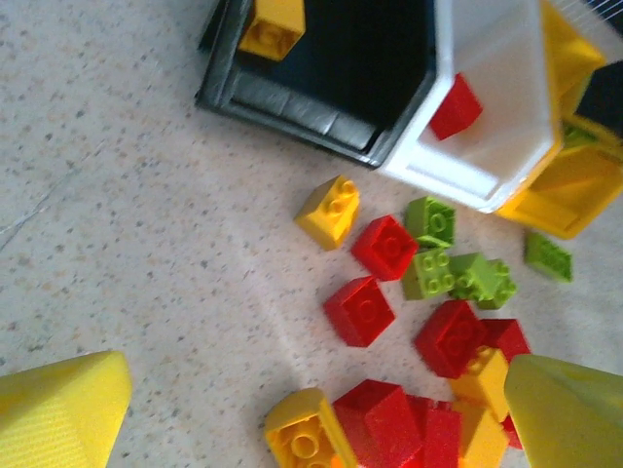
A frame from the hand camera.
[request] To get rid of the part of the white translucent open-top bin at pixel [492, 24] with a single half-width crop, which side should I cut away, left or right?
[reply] right
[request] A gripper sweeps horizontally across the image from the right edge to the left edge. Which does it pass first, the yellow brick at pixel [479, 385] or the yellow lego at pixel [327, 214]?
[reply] the yellow brick
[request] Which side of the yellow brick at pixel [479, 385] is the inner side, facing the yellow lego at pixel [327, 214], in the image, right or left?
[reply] left
